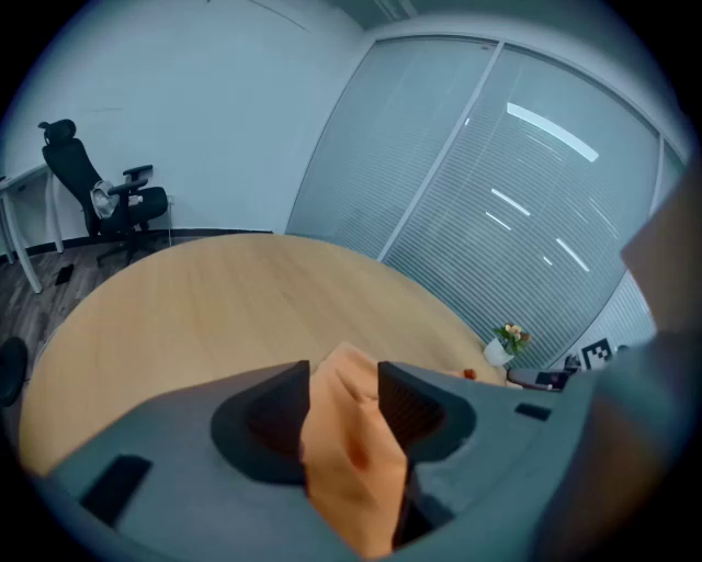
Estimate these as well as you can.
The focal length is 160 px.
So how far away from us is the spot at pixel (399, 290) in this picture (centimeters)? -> 49.2cm.
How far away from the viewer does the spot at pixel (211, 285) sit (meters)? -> 0.195m.
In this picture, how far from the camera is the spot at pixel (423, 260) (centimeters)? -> 83.9cm.
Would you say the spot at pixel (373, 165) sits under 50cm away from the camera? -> No.
